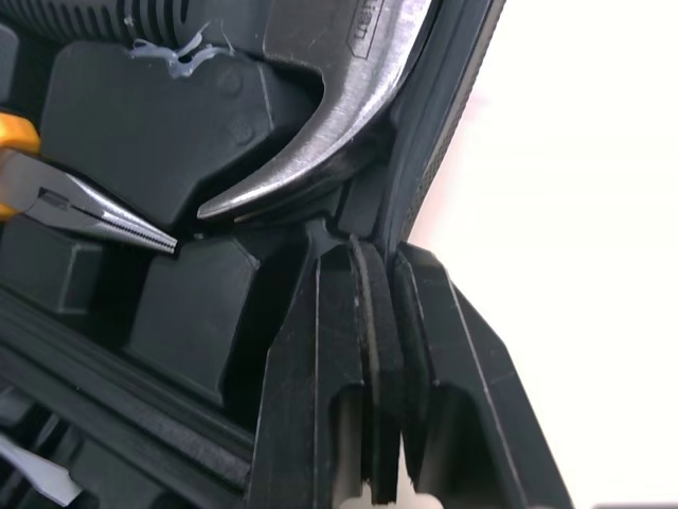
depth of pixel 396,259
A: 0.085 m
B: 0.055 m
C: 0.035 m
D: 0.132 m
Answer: A
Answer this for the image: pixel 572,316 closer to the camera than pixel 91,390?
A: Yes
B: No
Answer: B
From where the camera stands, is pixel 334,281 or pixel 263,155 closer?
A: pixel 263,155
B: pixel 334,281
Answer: B
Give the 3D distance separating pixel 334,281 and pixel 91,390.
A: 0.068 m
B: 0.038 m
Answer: A
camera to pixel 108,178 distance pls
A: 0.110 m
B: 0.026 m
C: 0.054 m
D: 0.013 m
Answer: A
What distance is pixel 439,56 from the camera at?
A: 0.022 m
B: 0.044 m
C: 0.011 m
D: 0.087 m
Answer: D
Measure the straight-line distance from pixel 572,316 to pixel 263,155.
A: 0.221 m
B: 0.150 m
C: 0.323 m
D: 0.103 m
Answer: D
